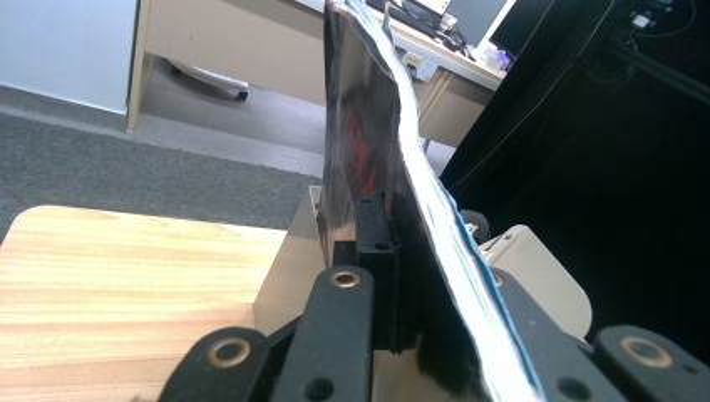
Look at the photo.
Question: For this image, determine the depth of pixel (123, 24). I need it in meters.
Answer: 1.176 m

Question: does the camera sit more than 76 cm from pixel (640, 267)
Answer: Yes

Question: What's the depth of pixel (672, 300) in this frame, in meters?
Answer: 1.082 m

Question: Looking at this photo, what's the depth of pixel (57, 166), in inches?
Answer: 46.2 in

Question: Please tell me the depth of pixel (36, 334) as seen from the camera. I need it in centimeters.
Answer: 28.6 cm

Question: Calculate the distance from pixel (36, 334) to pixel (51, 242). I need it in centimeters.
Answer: 9.6 cm

